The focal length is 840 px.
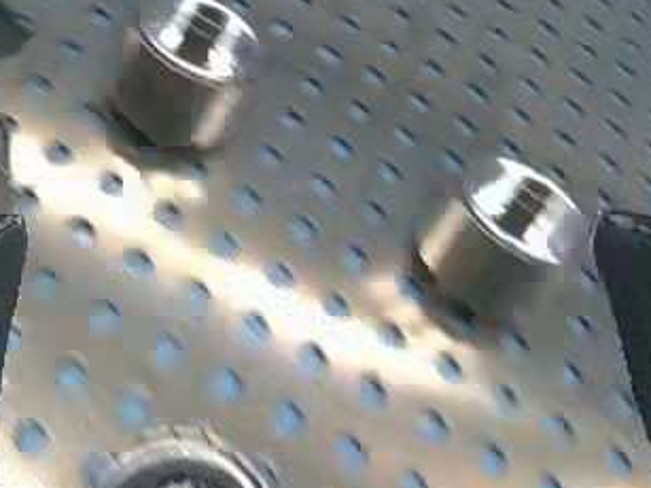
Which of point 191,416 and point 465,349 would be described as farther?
point 465,349

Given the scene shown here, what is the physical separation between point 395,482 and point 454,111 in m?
0.118

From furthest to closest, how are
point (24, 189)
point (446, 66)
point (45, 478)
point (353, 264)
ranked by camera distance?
point (446, 66) → point (353, 264) → point (24, 189) → point (45, 478)

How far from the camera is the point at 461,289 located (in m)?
0.214

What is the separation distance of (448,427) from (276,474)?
45 millimetres

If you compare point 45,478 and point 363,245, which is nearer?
point 45,478

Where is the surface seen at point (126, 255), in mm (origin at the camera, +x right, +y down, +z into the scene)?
(-47, 3, 194)

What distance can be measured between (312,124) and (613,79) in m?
0.124

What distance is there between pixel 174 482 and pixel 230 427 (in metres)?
0.021

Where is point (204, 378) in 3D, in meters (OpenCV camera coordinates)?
(-0.027, 0.029, 0.187)

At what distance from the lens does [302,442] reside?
0.618ft

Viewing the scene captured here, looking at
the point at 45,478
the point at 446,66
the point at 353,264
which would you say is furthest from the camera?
the point at 446,66

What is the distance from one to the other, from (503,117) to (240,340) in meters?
0.122

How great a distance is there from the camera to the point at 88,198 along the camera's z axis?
0.197m

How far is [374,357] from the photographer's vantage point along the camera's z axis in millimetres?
207

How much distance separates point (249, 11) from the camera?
0.250 meters

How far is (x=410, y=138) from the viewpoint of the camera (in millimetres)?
250

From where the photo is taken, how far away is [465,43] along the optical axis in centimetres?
28.1

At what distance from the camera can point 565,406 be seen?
22.1 centimetres

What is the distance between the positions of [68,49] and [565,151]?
15.6cm

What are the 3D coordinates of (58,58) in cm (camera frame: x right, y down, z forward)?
(-7.1, -4.9, 21.3)

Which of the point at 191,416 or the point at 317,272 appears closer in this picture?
the point at 191,416

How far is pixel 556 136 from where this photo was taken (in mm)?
277
